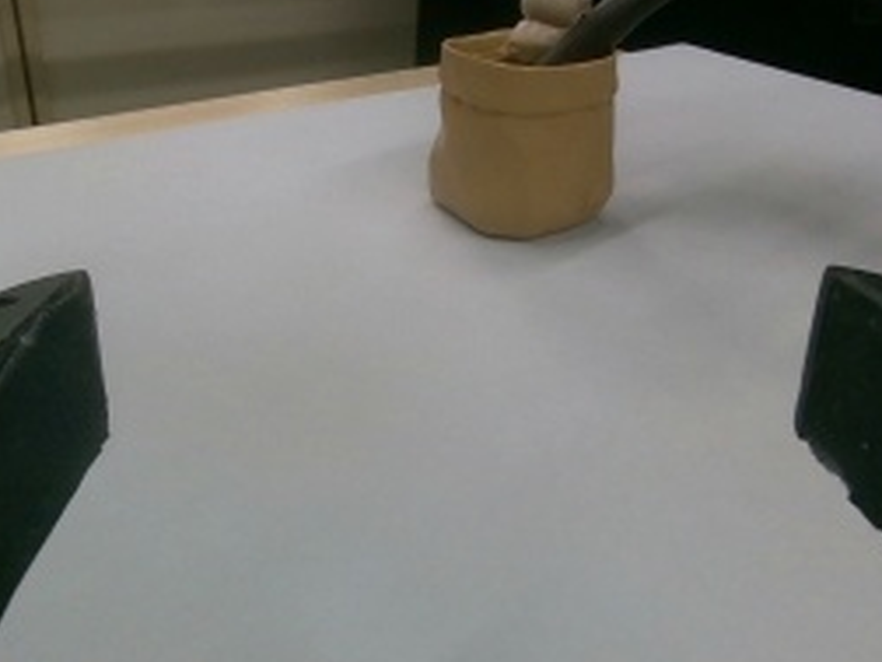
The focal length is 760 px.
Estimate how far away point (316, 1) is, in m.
1.69
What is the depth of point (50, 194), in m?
0.35
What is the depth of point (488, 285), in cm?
30.3
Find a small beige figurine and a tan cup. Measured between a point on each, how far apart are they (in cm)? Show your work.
Small beige figurine: pixel (551, 1), depth ≈ 33.5 cm
Tan cup: pixel (519, 152), depth ≈ 31.4 cm
Offset in the image plane ≈ 7.2 cm
Depth offset = 33.5 − 31.4 = 2.1 cm
Total distance = √(offset in the image plane² + depth offset²) = √(7.2² + 2.1²) = 7.5 cm
